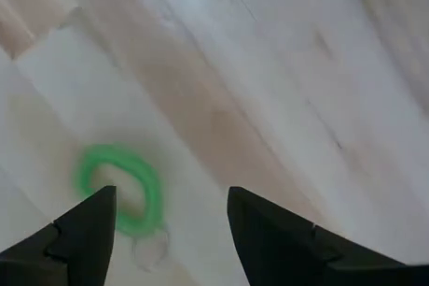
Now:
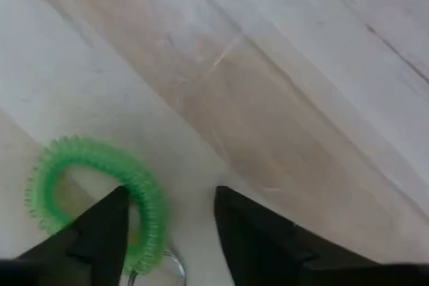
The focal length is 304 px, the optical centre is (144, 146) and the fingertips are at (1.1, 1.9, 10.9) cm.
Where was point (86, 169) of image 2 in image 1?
[111, 167]
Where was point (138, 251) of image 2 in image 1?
[142, 224]
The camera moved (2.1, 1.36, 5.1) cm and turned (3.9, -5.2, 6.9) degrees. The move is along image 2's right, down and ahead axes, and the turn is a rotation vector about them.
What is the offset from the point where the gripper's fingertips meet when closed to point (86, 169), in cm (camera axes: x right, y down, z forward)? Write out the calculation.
Same point in image 1: (111, 167)
Lens distortion: small
Corrected for the turn = (111, 167) rotated by (-3.9, 5.2, -6.9) degrees = (143, 190)
Parallax in x = 143 − 86 = 57 px
Pixels from centre = 143 − 144 = -1 px
Depth = (focal length × move right − pixels from centre × move ahead) ÷ parallax = (304 × 2.1 − (-1) × 5.1) ÷ 57 = (638.4 − (-5.1)) ÷ 57 = 643.5 ÷ 57 = 11.3 cm
Right of the camera = (x − centre x) × depth ÷ focal length = (86 − 144) × 11.3 ÷ 304 = -2.2 cm
Down from the camera = (y − centre y) × depth ÷ focal length = (169 − 146) × 11.3 ÷ 304 = 0.9 cm
From the fingertips = (right, down, depth) − fingertips = (-2.2, 0.9, 11.3) − (1.1, 1.9, 10.9) = (-3.3, -1.0, 0.4) cm
Between the fingers? maybe
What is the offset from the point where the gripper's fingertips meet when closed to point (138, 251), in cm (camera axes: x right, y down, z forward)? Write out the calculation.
Same point in image 1: (142, 224)
Lens distortion: small
Corrected for the turn = (142, 224) rotated by (-3.9, 5.2, -6.9) degrees = (181, 245)
Parallax in x = 181 − 138 = 43 px
Pixels from centre = 181 − 144 = 37 px
Depth = (focal length × move right − pixels from centre × move ahead) ÷ parallax = (304 × 2.1 − 37 × 5.1) ÷ 43 = (638.4 − 188.7) ÷ 43 = 449.7 ÷ 43 = 10.5 cm
Right of the camera = (x − centre x) × depth ÷ focal length = (138 − 144) × 10.5 ÷ 304 = -0.2 cm
Down from the camera = (y − centre y) × depth ÷ focal length = (251 − 146) × 10.5 ÷ 304 = 3.6 cm
From the fingertips = (right, down, depth) − fingertips = (-0.2, 3.6, 10.5) − (1.1, 1.9, 10.9) = (-1.3, 1.7, -0.4) cm
Between the fingers? maybe
